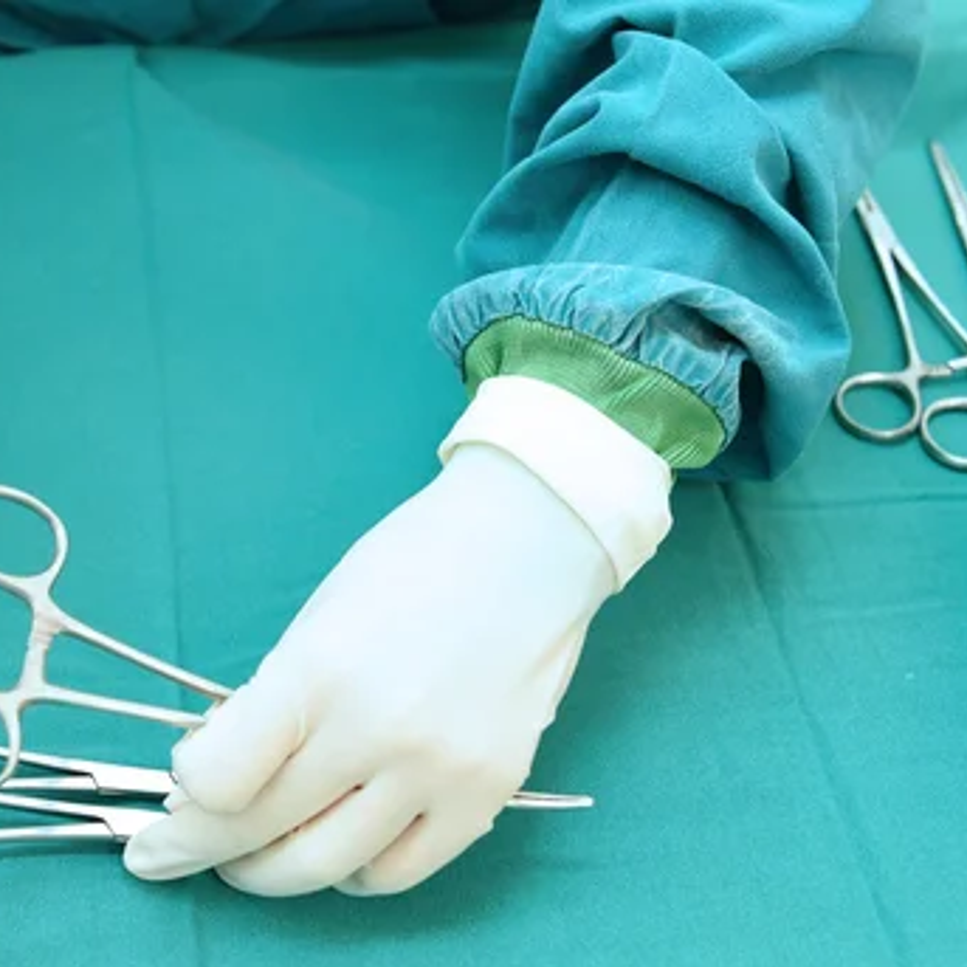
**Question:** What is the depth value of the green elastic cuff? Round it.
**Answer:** Approximately 71 centimeters

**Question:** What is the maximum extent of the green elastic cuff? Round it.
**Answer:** Approximately 8 centimeters

